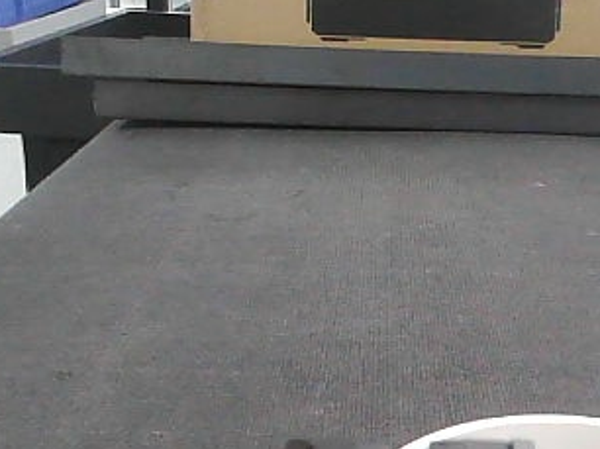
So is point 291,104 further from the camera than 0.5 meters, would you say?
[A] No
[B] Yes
[B] Yes

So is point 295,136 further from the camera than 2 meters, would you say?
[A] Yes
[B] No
[B] No

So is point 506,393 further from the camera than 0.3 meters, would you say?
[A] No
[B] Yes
[B] Yes

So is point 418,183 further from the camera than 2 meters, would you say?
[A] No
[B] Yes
[A] No

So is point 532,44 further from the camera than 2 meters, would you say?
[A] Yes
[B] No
[B] No

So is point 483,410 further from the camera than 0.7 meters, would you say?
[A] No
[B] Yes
[A] No

